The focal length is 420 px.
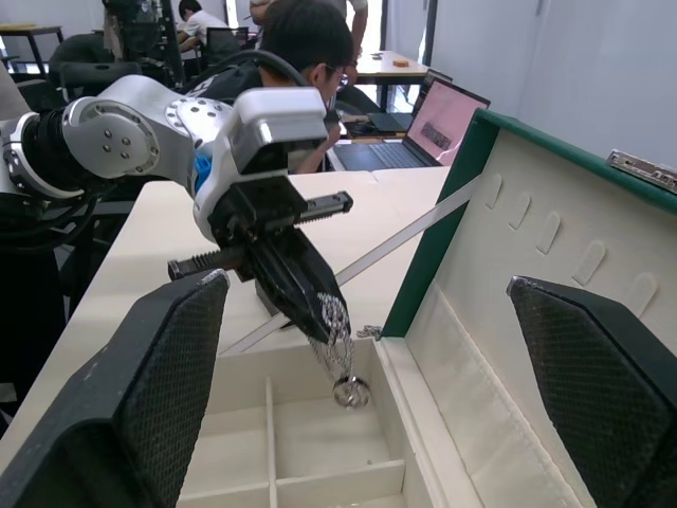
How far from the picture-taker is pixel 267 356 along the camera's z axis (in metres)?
0.30

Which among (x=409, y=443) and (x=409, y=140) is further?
(x=409, y=140)

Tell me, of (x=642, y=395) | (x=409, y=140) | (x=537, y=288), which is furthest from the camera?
(x=409, y=140)

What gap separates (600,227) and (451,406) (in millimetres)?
142

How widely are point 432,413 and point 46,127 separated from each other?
1.070 feet

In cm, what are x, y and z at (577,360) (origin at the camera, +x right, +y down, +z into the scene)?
(4.4, 2.0, 7.7)

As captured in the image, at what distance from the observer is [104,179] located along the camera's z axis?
0.985ft

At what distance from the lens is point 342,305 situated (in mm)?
235

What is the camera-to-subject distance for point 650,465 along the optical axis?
60 millimetres

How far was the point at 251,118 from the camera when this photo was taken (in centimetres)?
18.9

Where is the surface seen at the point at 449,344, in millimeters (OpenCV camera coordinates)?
(73, 60, 275)

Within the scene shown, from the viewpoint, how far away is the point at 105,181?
307mm

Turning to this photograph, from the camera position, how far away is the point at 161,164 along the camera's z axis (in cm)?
29.0

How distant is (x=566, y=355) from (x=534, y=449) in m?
0.14

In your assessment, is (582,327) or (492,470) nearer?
(582,327)

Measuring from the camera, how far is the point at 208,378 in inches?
3.40

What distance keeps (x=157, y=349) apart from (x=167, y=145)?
248 mm

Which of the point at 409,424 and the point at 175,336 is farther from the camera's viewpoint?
the point at 409,424

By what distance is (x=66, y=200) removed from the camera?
32.0cm

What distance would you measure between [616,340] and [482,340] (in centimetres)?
18.3

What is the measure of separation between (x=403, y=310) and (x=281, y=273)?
0.14 m

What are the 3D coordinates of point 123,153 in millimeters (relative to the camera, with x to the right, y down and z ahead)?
(-150, -70, 284)

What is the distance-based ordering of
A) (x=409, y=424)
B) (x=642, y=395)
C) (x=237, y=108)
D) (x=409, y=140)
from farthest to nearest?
(x=409, y=140) > (x=409, y=424) > (x=237, y=108) > (x=642, y=395)
